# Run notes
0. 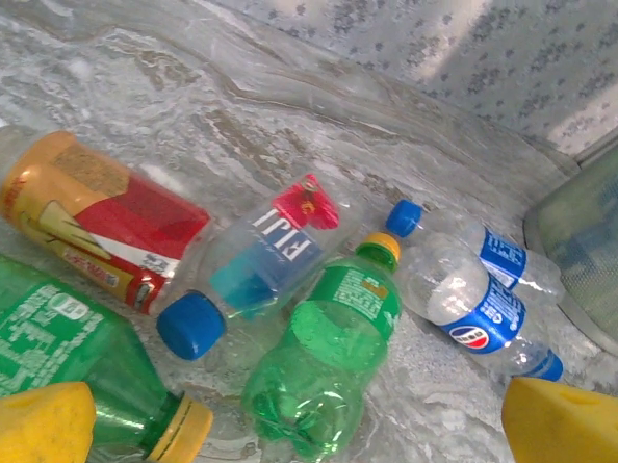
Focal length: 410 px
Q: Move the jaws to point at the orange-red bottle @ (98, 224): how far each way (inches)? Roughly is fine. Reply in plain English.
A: Shift 4 inches left and 0 inches up.
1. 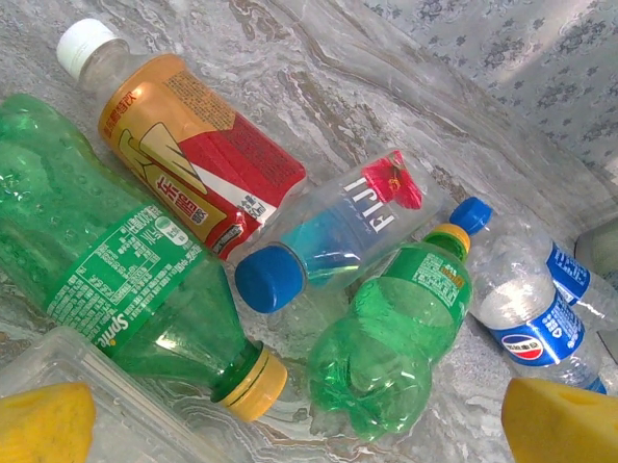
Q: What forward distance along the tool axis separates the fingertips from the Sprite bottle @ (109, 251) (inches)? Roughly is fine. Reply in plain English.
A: It's 2 inches.
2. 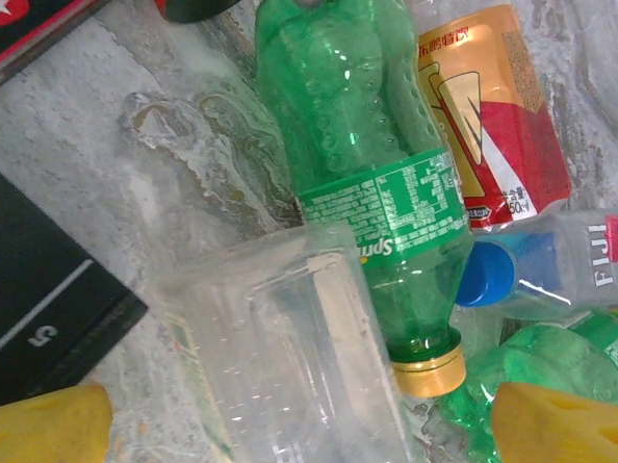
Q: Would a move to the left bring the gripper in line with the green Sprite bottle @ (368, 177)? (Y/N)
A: N.
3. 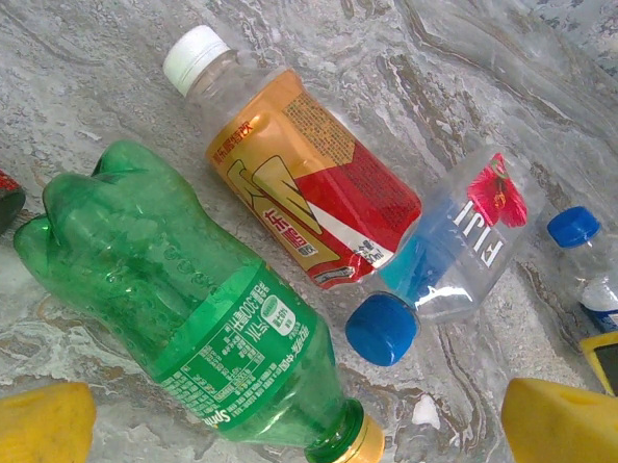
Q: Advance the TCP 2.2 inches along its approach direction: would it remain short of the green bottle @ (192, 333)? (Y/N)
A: N.
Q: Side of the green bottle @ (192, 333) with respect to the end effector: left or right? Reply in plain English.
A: Left, judging by the image.
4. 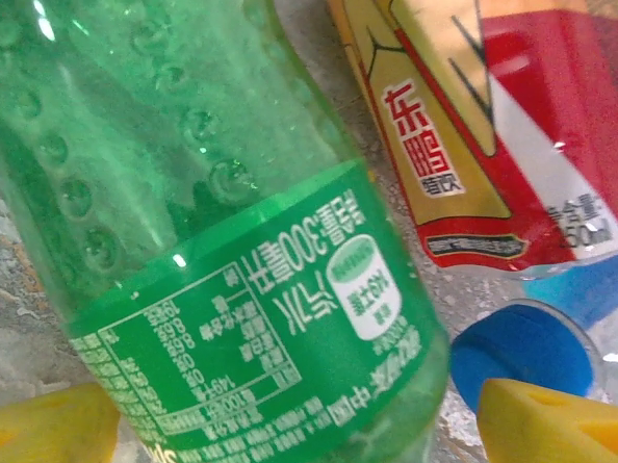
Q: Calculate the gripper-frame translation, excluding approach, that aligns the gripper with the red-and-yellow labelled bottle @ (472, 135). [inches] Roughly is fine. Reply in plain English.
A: The move is 1 inch right and 2 inches up.
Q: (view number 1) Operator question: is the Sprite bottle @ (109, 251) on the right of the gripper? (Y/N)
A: N.
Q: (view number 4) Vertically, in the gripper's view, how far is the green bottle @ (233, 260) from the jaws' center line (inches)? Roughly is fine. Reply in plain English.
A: 2 inches up in the wrist view.
